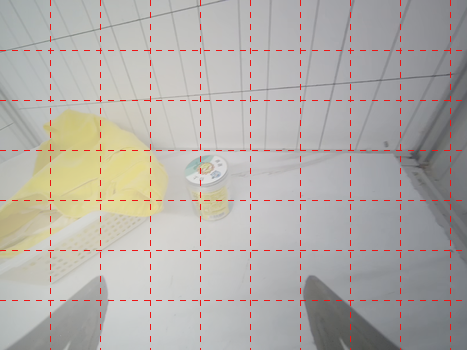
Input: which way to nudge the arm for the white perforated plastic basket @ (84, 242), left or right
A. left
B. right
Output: A. left
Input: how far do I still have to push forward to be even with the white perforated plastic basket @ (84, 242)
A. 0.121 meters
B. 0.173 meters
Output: B. 0.173 meters
